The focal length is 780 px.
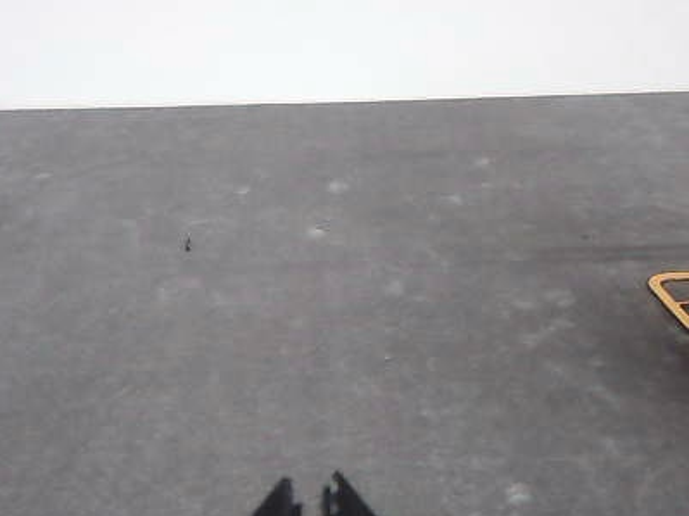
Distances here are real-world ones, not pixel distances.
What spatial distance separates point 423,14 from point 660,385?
0.450 metres

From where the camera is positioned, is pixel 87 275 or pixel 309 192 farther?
pixel 309 192

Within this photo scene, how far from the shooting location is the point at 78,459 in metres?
0.300

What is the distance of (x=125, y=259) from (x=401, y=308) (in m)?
0.165

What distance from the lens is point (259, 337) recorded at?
377mm

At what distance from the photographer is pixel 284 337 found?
377mm

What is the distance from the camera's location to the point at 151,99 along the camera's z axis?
2.361ft

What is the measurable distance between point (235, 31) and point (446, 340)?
16.71 inches

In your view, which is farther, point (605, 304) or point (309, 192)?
point (309, 192)

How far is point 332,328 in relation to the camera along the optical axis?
38.6cm

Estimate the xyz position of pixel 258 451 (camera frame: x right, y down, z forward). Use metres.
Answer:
(-0.034, 0.076, 0.304)

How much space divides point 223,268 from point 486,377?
0.167 meters

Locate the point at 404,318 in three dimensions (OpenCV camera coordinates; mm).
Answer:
(30, 30, 394)

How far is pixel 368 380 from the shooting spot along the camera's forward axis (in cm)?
34.7

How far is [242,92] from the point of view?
72.2 centimetres

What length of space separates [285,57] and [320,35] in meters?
0.036

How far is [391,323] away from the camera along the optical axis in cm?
38.9

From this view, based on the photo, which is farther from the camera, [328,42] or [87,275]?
[328,42]

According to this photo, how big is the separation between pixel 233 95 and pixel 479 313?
0.406 meters

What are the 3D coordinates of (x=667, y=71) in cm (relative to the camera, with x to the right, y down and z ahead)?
(29.0, -16.7, 73.8)

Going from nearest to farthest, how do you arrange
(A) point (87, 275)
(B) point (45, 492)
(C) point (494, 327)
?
(B) point (45, 492), (C) point (494, 327), (A) point (87, 275)

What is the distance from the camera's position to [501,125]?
66.1 centimetres

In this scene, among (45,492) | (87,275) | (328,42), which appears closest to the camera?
(45,492)
